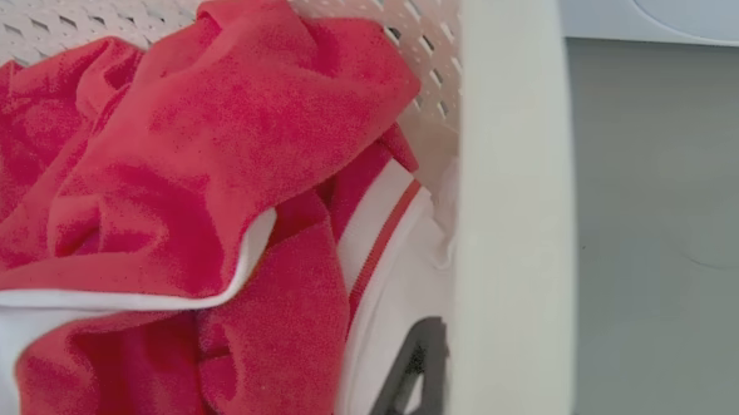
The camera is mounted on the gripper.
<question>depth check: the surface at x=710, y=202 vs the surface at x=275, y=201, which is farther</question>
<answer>the surface at x=710, y=202</answer>
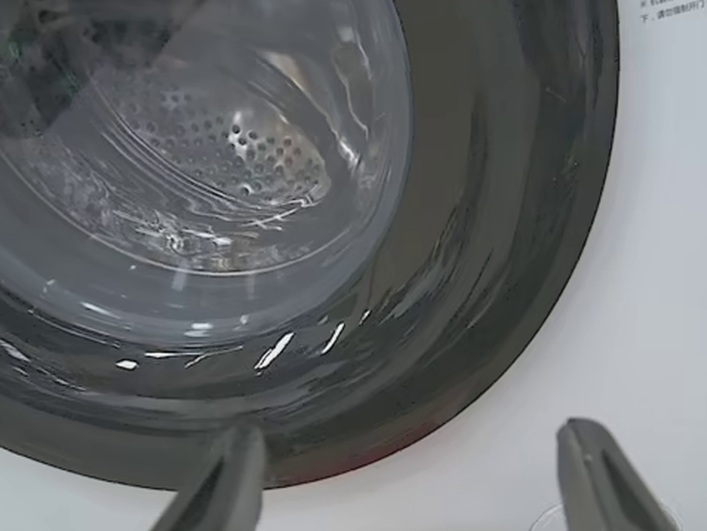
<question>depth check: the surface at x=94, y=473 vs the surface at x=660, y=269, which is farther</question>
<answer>the surface at x=94, y=473</answer>
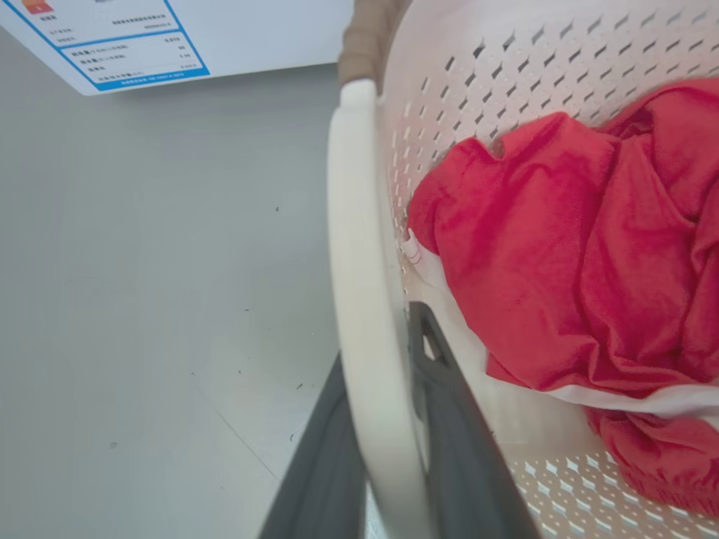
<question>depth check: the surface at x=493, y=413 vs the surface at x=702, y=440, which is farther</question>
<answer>the surface at x=493, y=413</answer>
